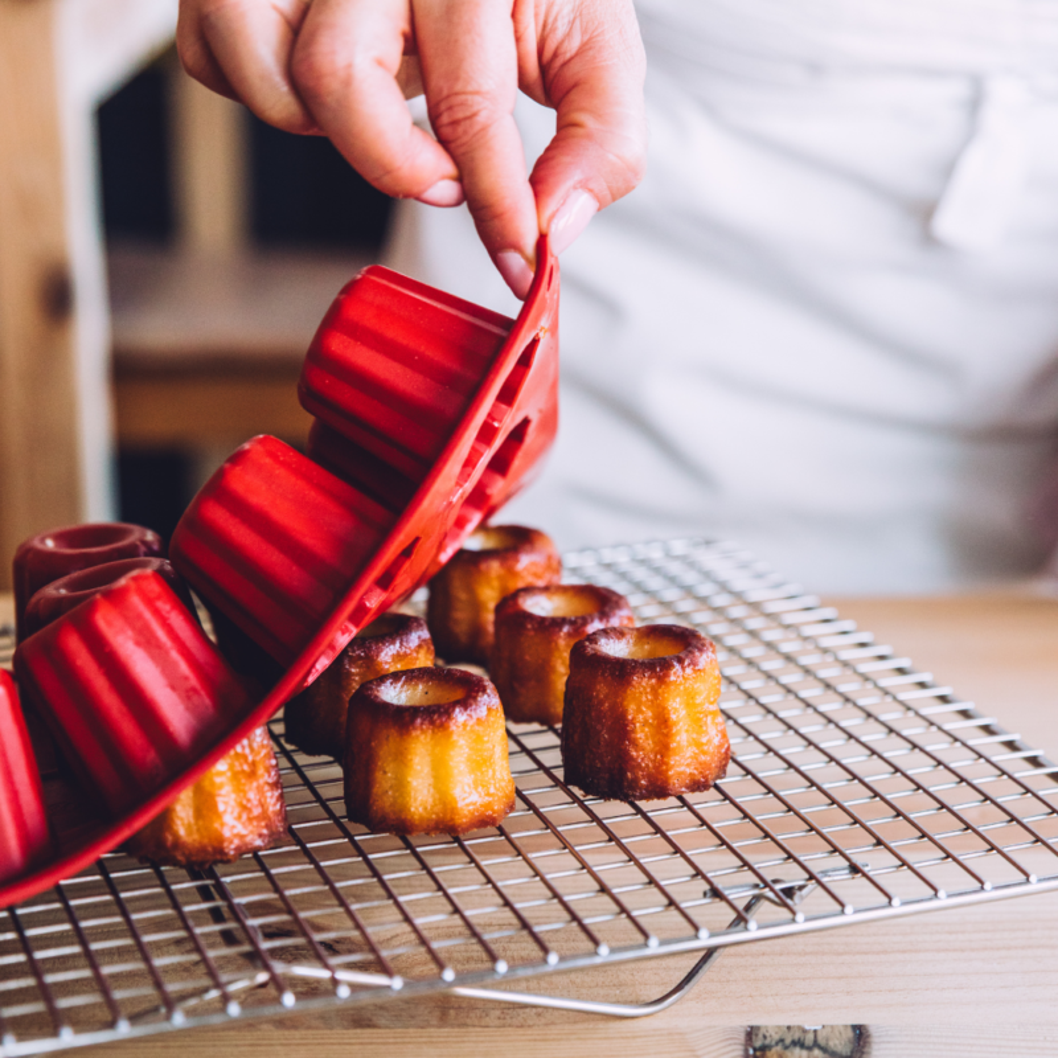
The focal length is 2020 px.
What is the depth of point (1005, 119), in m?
0.86
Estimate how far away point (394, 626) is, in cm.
64.6
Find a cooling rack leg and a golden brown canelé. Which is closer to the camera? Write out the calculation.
Cooling rack leg: at (618, 1007), depth: about 53.3 cm
Golden brown canelé: at (644, 714), depth: about 59.3 cm
Depths: 53.3 < 59.3
Closer to the camera: cooling rack leg
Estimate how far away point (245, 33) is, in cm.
56.2
